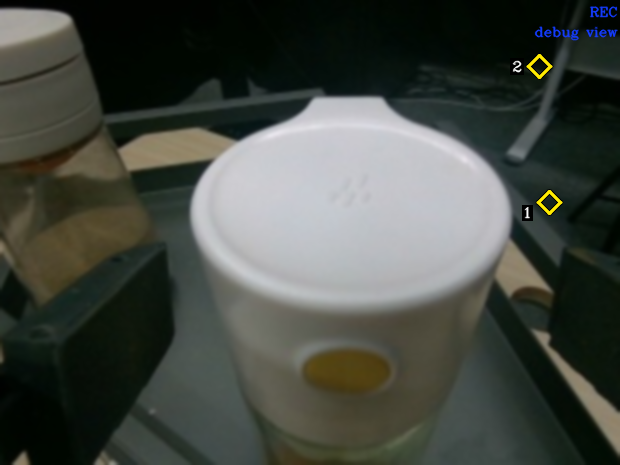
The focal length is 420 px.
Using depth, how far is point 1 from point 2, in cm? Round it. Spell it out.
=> One hundred twenty centimetres.
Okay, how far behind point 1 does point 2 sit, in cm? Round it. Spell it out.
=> Seventy-four centimetres.
